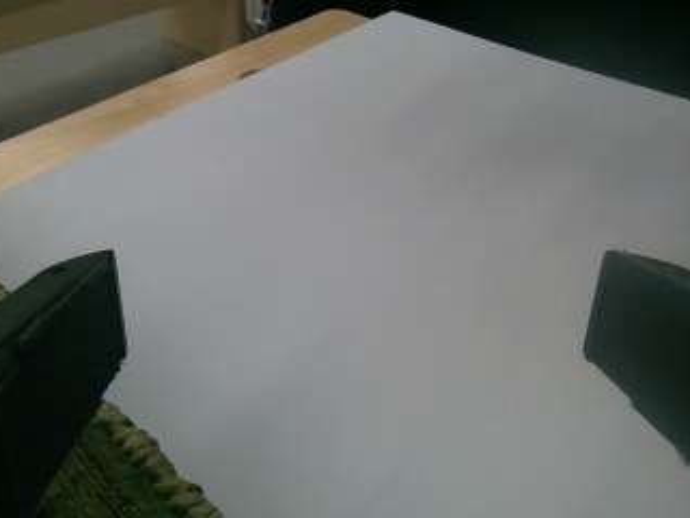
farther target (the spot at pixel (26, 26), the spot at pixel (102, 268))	the spot at pixel (26, 26)
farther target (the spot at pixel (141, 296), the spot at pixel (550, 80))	the spot at pixel (550, 80)
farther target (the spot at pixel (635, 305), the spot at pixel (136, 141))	the spot at pixel (136, 141)
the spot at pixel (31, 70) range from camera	191.7 cm
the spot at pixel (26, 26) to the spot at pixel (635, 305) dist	165.6 cm
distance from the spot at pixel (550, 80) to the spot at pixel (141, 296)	48.3 cm
